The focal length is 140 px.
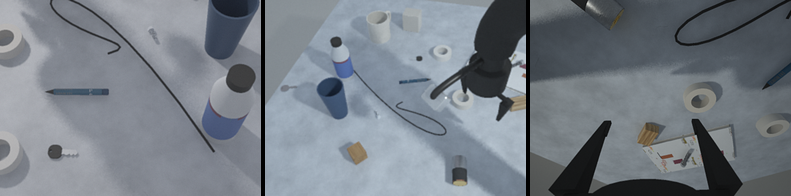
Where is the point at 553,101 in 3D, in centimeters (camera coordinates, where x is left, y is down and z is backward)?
(20.7, 0.7, -26.9)

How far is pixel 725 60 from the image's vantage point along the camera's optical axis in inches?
8.50

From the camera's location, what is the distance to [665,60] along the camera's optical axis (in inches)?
8.49

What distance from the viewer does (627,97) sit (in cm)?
26.3

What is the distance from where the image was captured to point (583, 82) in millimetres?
241

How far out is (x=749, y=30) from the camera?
7.43 inches

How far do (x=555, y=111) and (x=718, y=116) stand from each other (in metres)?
0.339

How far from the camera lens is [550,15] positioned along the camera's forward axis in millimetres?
178

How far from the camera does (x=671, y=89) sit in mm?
251

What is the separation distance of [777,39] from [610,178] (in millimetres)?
561

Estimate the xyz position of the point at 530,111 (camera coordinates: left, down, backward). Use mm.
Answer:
(265, 26, -284)

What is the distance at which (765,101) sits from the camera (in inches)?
10.54

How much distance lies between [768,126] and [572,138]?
0.443 metres

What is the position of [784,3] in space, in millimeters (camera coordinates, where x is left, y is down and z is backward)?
(-156, -120, -165)

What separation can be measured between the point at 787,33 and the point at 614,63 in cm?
26.0

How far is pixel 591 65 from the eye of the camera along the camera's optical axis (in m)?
0.222

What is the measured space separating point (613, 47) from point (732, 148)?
0.352 meters
